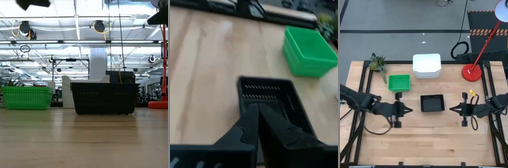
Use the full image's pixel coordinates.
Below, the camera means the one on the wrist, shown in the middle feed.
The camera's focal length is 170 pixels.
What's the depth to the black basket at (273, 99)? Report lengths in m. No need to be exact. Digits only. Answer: 0.36
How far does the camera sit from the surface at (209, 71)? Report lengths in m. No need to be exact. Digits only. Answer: 0.38
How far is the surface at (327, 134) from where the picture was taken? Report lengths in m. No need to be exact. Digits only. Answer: 0.35
